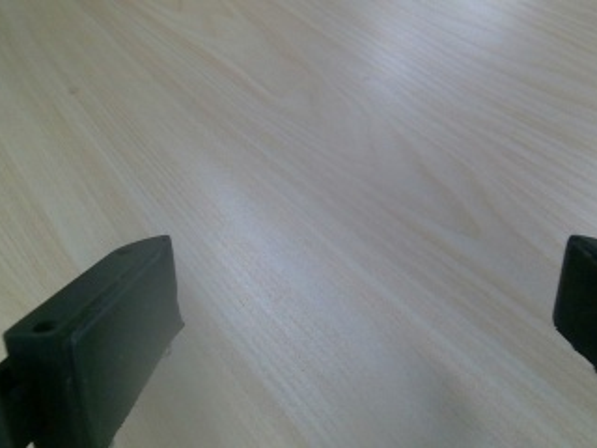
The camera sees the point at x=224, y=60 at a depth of 24.0 cm.
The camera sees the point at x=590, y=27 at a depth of 24.9 cm.
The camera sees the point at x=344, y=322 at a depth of 14.7 cm.
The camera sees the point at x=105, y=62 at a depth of 24.2 cm.
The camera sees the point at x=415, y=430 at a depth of 12.6 cm.
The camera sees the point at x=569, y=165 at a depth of 18.4 cm.
